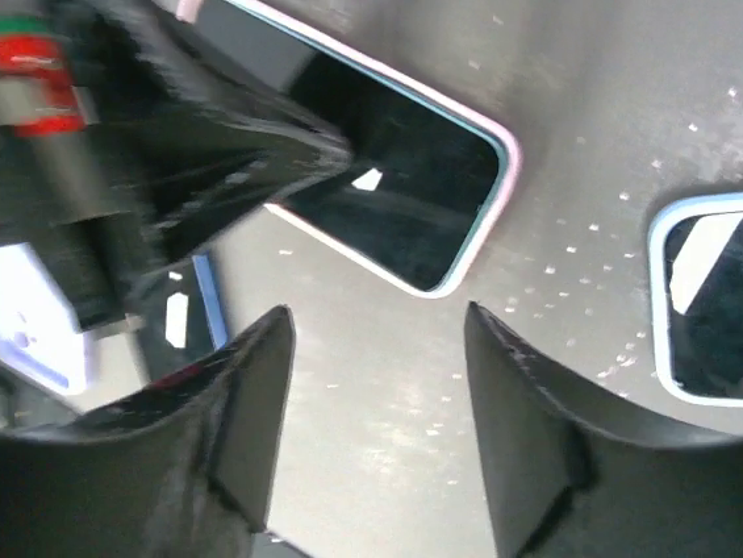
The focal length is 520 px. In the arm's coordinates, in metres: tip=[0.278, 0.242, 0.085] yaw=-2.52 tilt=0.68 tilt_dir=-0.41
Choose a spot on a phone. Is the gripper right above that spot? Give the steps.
Phone: pixel (730, 254)
Spot straight below the gripper: (439, 257)
Gap right in the image: about 0.096 m
Gap up in the image: about 0.014 m
Image right, in the arm's axes = (cos(yaw), sin(yaw)) = (cos(-2.52), sin(-2.52)) = (-0.813, -0.582)
Image up, in the arm's axes = (-sin(yaw), cos(yaw)) = (0.582, -0.813)
Move = gap right * image right + gap up * image up = 0.096 * (-0.813, -0.582) + 0.014 * (0.582, -0.813) = (-0.070, -0.067) m
Goal = tip + move = (0.278, 0.242) + (-0.070, -0.067) = (0.208, 0.175) m
Distance to move = sqrt((-0.070)^2 + (-0.067)^2) = 0.097 m
Lined up (within 0.02 m)? 0.097 >= 0.02, so no
